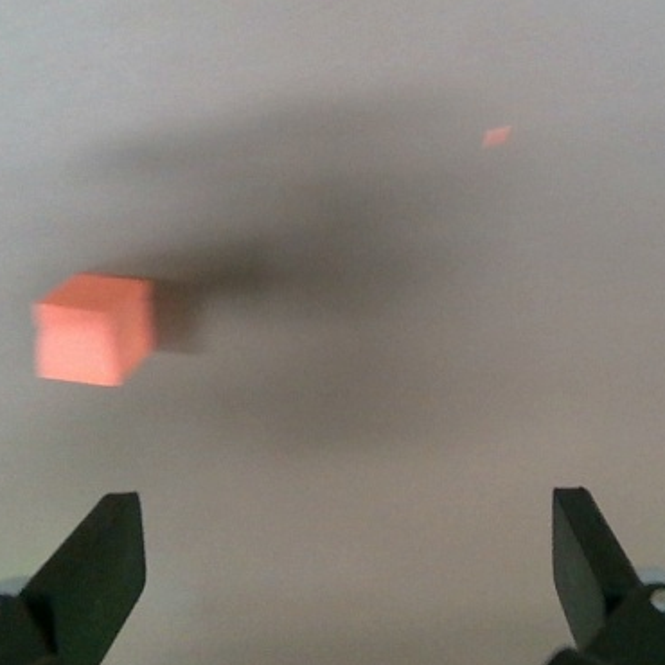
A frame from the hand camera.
- Depth of the orange block located at (94, 329) from the viewer? [centimeters] No need to be exact.
= 50
- How far sideways must you move the gripper to be aligned with the orange block located at (94, 329)? [centimeters] No need to be exact. Positive means right.
= -20
